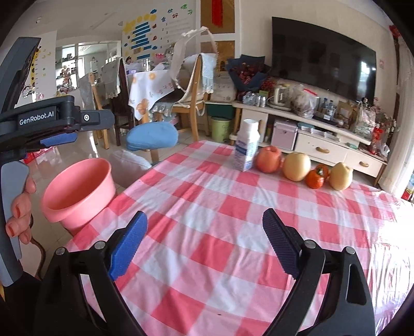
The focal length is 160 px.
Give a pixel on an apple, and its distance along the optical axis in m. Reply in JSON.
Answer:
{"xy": [269, 159], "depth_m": 0.387}

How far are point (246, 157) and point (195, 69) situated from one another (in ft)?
3.585

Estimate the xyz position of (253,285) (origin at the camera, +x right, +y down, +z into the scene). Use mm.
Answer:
(70, 169, 172)

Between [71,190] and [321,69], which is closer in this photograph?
[71,190]

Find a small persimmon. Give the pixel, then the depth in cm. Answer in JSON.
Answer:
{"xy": [315, 178], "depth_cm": 33.9}

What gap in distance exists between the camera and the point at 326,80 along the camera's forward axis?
1.009 metres

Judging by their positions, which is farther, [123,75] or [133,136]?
[123,75]

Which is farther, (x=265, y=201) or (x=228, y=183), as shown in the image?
(x=228, y=183)

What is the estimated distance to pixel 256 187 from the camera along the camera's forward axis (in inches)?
14.23

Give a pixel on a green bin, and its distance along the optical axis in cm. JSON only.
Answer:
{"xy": [220, 127], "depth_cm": 158.3}

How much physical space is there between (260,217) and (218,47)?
176.8cm

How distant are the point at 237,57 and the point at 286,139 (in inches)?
38.93

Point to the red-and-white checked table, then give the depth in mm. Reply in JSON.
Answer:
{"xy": [212, 232], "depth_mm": 258}

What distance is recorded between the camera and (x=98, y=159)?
14.25 inches

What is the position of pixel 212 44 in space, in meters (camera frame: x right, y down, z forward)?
(0.082, -1.274, 1.259)

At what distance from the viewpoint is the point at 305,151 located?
1228 mm

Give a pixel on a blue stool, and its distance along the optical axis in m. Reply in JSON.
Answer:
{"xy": [153, 136], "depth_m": 0.719}

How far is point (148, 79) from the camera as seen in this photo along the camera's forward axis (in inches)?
44.58

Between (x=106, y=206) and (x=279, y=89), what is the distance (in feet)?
4.708

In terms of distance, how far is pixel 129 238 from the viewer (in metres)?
0.081

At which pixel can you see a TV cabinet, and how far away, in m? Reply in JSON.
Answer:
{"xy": [311, 145], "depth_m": 1.180}

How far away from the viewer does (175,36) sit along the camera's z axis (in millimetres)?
1474

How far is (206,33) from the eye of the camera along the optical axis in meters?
1.289
